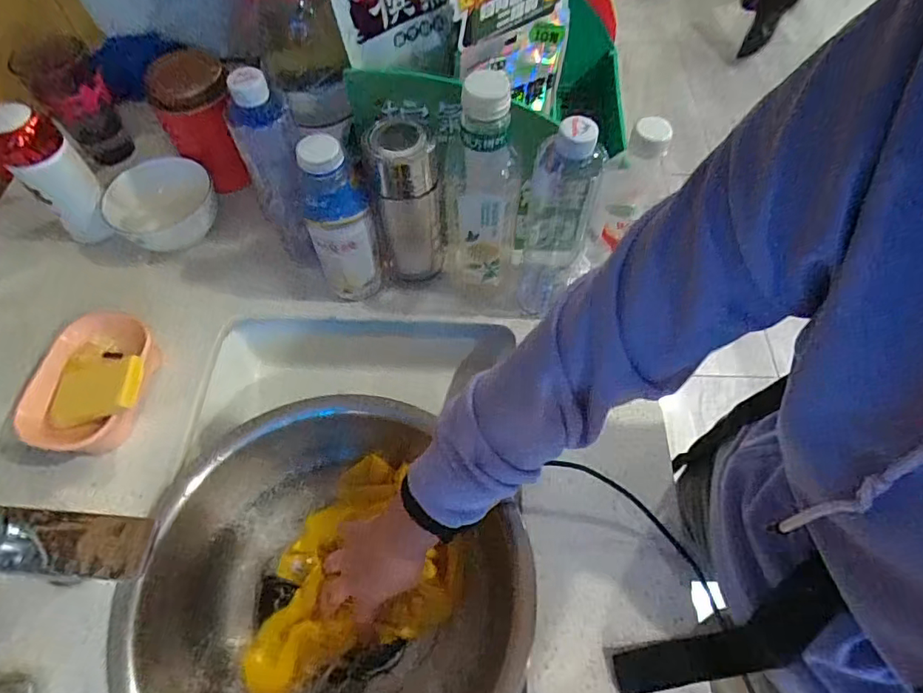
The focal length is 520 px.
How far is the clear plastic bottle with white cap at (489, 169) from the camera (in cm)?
52.4
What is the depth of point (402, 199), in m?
0.52
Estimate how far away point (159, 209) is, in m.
0.59
